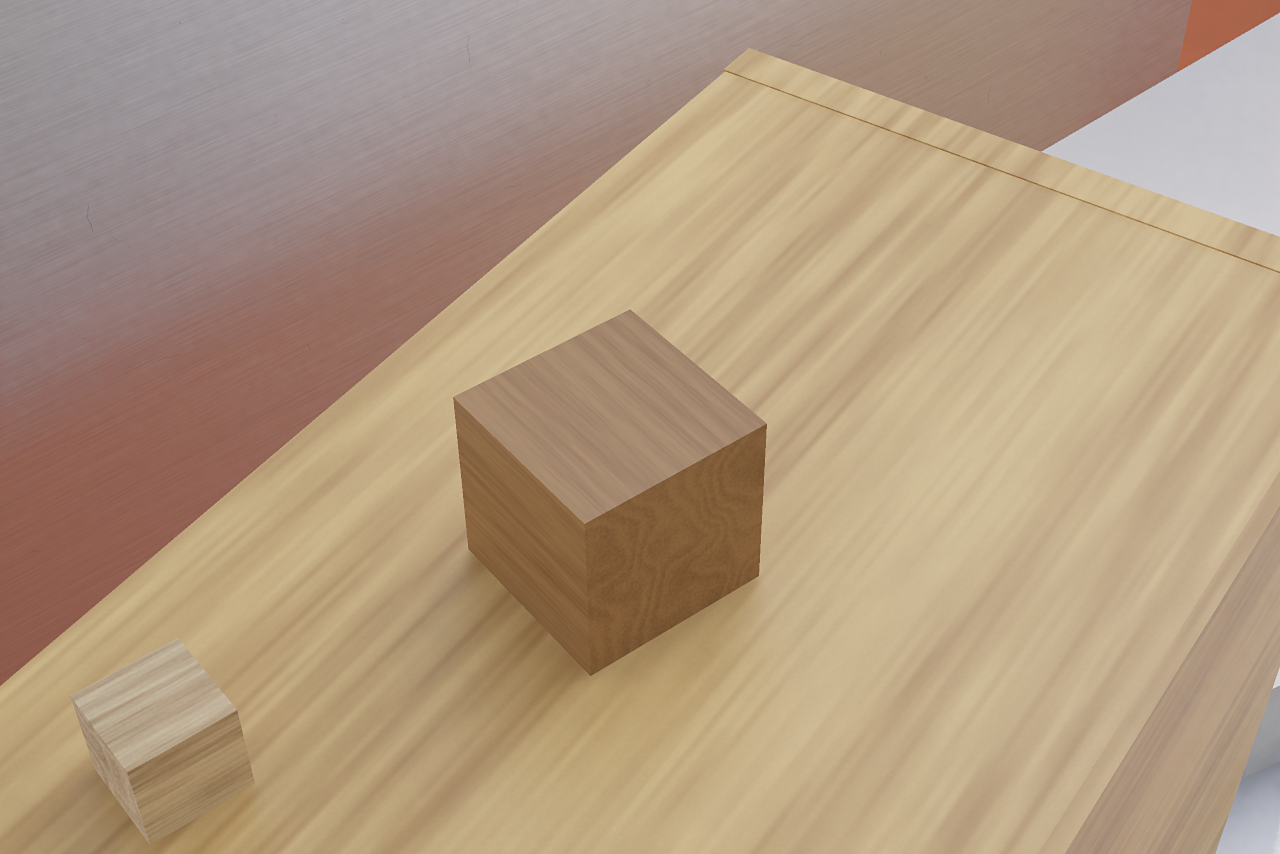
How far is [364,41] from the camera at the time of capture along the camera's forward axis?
86.8 cm

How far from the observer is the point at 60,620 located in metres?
0.933

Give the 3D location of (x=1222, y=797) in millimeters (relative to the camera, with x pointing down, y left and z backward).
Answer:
(112, -175, -577)

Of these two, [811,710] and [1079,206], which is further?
[1079,206]

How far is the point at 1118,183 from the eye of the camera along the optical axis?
1.663 ft

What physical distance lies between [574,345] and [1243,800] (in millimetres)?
439

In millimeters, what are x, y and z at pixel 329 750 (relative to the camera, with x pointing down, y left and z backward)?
(63, 61, -374)

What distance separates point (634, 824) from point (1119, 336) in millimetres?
183

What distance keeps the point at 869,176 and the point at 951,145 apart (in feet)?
0.088

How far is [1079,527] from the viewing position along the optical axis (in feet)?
1.366

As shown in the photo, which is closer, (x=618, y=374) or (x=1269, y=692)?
(x=618, y=374)

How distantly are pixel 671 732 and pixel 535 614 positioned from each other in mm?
41

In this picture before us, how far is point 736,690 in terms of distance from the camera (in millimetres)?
384

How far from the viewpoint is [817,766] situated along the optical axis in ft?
1.216

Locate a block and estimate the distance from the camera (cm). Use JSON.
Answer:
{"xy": [164, 739], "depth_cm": 34.8}

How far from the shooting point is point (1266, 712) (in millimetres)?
704

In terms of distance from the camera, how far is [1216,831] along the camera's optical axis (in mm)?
605
